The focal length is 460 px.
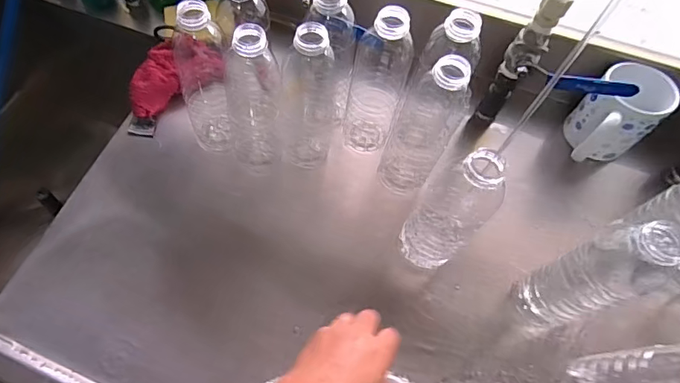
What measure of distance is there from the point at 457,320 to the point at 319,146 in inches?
10.63

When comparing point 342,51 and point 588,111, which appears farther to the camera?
point 588,111

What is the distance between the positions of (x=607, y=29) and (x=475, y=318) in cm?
44.4

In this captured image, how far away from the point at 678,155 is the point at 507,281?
299 millimetres

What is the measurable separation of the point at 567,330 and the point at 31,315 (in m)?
0.592

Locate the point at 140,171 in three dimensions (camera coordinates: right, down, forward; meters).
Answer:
(-0.254, -0.025, 0.557)

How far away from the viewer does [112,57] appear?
0.937 m

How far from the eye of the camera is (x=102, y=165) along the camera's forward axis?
0.559 m

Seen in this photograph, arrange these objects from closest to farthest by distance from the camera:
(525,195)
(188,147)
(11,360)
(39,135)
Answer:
1. (11,360)
2. (188,147)
3. (525,195)
4. (39,135)

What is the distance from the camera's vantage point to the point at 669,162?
65.6cm

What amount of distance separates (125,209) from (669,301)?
643 millimetres

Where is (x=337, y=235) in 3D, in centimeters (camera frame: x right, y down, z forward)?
(-0.7, 6.3, 66.4)

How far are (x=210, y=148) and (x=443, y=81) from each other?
12.99 inches

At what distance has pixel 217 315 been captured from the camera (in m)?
0.516

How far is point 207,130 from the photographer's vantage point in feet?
1.982

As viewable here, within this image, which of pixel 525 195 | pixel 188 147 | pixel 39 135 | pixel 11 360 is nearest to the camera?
pixel 11 360

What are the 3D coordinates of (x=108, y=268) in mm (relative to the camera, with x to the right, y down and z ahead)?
(-272, 90, 513)

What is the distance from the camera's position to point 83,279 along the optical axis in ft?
1.656

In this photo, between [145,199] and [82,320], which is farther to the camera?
[145,199]

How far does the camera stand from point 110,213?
534mm

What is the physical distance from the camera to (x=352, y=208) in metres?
0.664

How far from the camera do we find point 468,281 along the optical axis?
0.552 m
